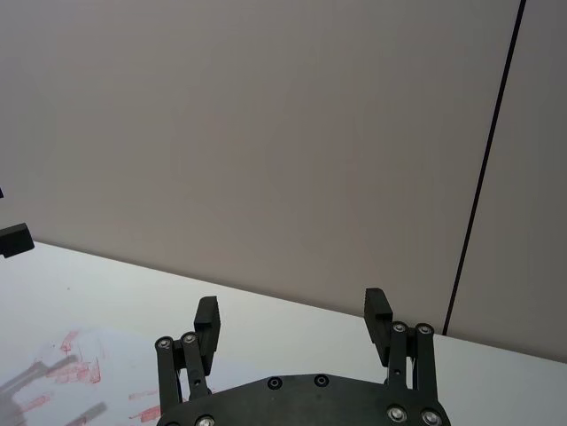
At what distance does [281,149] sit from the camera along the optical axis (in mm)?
408

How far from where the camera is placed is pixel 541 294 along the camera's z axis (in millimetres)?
371

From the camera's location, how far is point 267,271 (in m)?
0.48

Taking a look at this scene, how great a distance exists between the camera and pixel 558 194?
0.33 metres

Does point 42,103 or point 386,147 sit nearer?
point 386,147

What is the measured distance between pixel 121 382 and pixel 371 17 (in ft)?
1.43

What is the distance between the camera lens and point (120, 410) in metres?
0.33

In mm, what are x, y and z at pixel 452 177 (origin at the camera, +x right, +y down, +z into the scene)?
(174, -37, 356)

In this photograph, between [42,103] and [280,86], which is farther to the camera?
[42,103]

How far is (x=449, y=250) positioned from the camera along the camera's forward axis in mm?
388

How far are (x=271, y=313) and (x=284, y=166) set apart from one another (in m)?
0.19

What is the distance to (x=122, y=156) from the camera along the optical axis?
1.611 feet

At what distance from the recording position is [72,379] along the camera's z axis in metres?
0.36

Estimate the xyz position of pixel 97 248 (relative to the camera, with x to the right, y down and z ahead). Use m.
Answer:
(-0.312, 0.060, 0.584)

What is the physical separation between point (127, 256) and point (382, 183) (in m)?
0.42

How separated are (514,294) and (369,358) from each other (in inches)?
6.86

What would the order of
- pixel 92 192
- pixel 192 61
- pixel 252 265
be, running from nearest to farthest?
pixel 192 61 → pixel 252 265 → pixel 92 192

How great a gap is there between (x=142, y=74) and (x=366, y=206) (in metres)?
0.32

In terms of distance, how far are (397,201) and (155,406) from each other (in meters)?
0.32

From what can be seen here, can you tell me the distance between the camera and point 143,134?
18.28 inches

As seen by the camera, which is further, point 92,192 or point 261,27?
point 92,192

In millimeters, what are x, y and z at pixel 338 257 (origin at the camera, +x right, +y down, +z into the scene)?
(71, 56, 439)

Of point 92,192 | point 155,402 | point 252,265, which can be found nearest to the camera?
point 155,402
